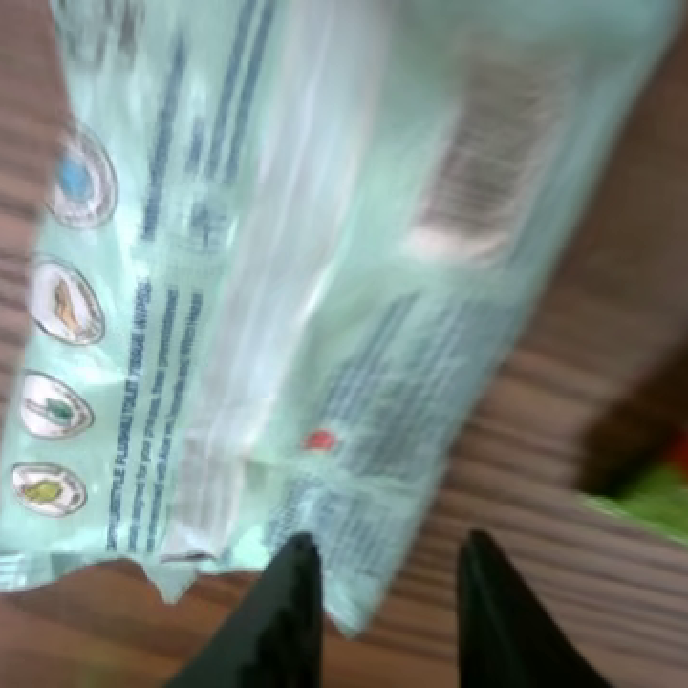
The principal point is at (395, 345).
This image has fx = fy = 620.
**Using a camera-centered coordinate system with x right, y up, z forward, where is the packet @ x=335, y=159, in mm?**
[-9, 30, 100]

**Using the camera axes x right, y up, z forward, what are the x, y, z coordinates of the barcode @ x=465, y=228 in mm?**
[12, 20, 106]

